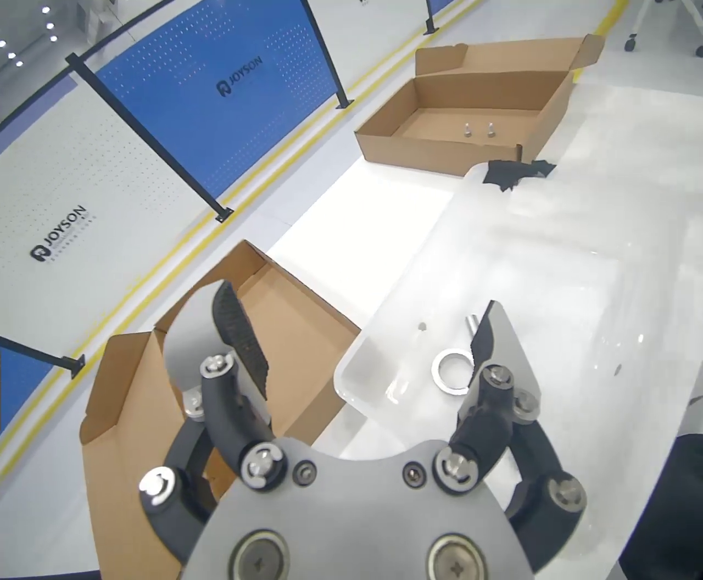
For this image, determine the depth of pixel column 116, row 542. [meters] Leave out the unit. 0.316
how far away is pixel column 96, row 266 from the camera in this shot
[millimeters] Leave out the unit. 1532
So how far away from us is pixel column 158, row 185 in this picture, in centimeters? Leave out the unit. 163.3
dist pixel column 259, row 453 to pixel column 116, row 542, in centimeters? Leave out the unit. 49.2
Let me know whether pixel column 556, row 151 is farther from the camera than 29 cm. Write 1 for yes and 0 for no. 1
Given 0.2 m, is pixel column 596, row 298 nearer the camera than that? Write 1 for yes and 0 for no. 0
